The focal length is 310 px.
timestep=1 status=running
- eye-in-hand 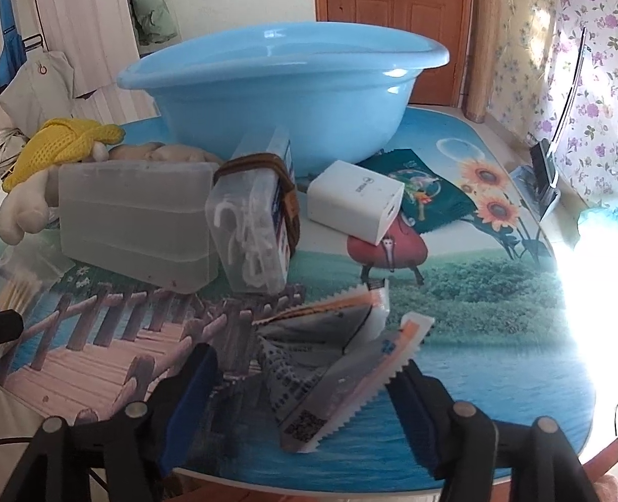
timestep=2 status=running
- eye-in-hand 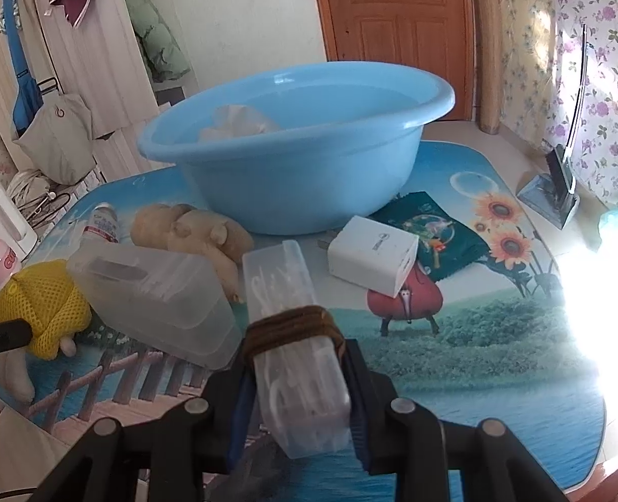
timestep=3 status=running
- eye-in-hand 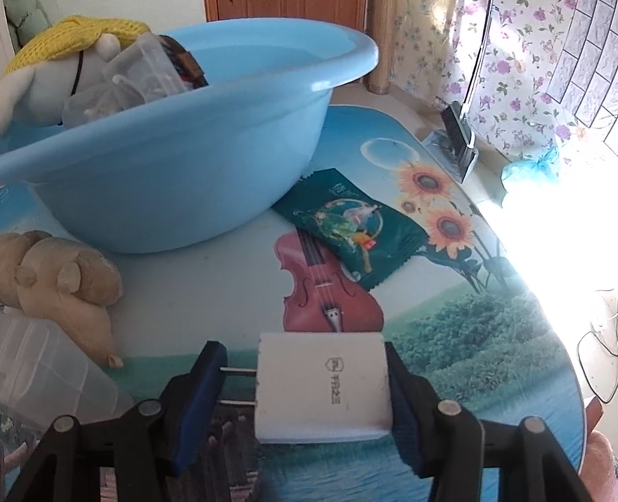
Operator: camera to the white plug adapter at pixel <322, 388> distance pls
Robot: 9.4 centimeters
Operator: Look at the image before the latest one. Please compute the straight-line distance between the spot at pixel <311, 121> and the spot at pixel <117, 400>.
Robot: 32.7 centimeters
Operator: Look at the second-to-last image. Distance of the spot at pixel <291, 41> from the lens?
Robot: 131.4 centimeters
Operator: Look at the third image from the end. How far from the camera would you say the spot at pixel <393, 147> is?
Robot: 24.9 centimeters
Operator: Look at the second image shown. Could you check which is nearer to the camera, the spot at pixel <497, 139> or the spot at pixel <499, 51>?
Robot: The spot at pixel <499, 51>
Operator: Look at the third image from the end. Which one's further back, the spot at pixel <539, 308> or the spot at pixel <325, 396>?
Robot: The spot at pixel <539, 308>
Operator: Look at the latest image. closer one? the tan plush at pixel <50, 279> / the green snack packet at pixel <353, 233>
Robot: The tan plush
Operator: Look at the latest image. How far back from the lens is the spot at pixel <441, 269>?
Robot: 15.7 centimeters
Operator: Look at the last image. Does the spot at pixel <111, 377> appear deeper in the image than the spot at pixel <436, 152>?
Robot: No
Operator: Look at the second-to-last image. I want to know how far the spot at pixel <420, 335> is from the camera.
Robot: 15.6 centimeters
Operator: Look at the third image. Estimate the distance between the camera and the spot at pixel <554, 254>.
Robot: 90.0 centimeters
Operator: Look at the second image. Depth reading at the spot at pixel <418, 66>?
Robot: 143.4 centimeters
